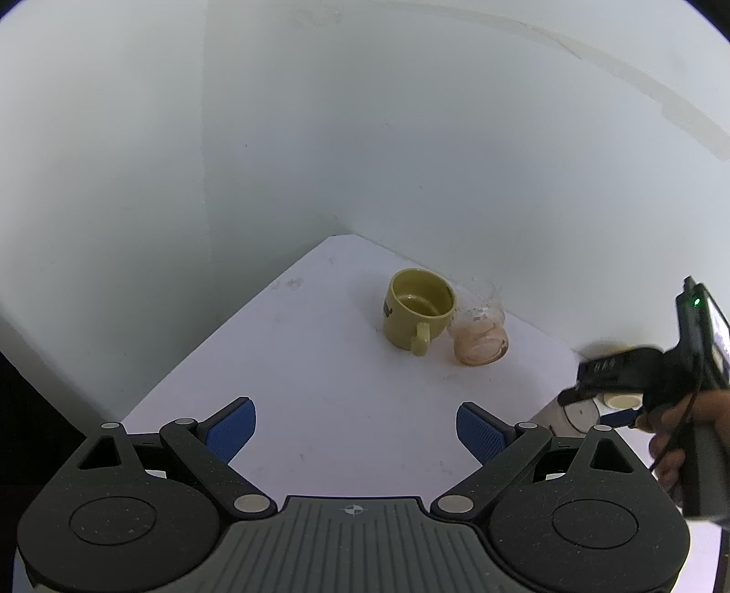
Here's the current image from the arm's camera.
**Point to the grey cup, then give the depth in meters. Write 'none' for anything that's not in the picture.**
(577, 413), 0.31 metres

